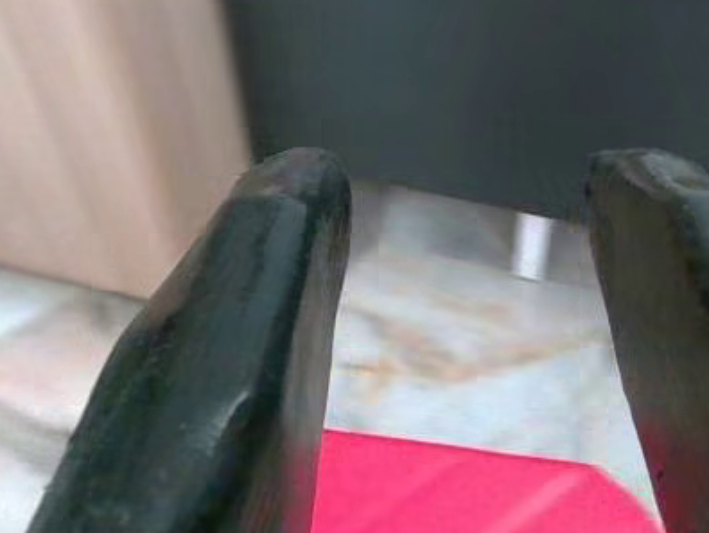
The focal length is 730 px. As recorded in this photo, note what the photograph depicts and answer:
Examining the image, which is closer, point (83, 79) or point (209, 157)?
point (83, 79)

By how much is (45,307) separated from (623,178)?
989 mm

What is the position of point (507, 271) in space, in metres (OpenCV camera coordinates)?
(0.245, 0.008, 1.142)

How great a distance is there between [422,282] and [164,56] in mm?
561

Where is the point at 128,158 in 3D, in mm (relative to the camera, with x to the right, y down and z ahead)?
(-220, -108, 726)

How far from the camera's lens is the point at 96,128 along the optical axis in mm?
713

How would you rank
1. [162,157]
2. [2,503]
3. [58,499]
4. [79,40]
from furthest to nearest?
[2,503]
[162,157]
[79,40]
[58,499]

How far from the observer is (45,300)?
0.965m

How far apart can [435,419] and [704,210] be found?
0.901m

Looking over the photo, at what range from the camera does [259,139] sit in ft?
2.861

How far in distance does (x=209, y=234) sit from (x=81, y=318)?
0.953 meters

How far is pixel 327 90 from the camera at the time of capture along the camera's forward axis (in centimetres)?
79.4

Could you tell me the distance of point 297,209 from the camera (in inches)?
2.90

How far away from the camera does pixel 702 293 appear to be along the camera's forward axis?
2.43 inches

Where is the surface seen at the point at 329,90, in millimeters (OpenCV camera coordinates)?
(-28, -197, 793)

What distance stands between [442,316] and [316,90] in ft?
1.398

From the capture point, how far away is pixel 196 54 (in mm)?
766

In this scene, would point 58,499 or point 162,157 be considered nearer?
point 58,499

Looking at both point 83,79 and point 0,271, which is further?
point 0,271

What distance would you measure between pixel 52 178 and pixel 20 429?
361mm

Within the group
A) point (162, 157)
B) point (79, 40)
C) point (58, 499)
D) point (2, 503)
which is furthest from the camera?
point (2, 503)

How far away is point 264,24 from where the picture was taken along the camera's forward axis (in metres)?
0.762

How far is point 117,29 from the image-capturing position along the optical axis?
2.131ft
